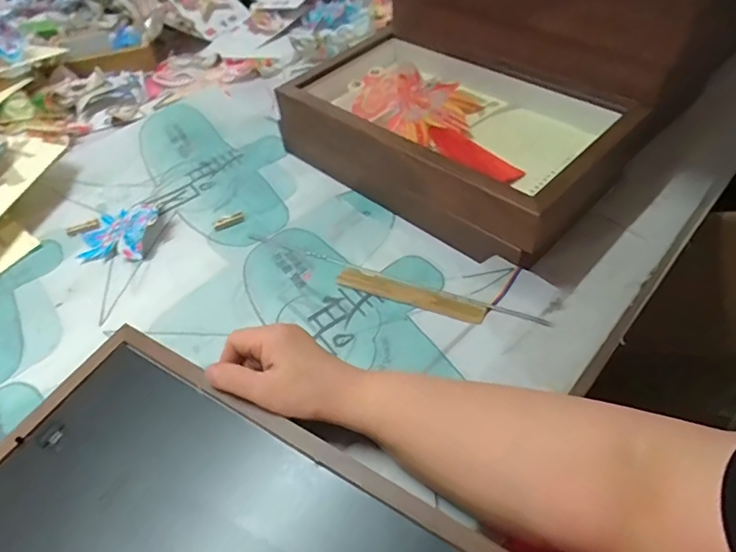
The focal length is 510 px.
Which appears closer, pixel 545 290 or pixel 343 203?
pixel 545 290

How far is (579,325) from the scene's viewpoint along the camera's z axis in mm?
459

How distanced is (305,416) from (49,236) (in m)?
0.429

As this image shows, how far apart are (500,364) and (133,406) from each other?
30.0cm

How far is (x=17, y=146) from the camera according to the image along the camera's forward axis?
0.651 meters

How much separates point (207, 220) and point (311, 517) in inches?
14.66

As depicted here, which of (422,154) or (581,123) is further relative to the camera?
(581,123)

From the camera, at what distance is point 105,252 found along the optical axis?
564mm

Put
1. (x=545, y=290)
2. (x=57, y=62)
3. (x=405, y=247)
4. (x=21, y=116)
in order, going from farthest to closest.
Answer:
1. (x=57, y=62)
2. (x=21, y=116)
3. (x=405, y=247)
4. (x=545, y=290)

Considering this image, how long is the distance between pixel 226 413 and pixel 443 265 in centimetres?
25.0

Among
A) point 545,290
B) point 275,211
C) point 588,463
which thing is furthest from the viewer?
point 275,211

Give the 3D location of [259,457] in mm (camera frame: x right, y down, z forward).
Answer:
(-76, 127, 358)

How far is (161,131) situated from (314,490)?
54.8 cm

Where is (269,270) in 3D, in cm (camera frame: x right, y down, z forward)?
(-10.2, -0.6, 52.9)

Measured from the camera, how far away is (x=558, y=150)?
55.5cm

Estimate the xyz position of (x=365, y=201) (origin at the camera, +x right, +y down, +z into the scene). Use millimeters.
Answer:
(-3, -84, 582)

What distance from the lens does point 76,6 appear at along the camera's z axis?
1.046 metres

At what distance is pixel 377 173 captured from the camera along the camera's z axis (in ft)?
1.775

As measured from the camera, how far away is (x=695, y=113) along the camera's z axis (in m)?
0.591

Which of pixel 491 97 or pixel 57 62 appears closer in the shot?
pixel 491 97

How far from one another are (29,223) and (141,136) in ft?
0.583

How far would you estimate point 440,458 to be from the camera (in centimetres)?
33.5

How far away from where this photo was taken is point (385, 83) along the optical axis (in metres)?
0.617
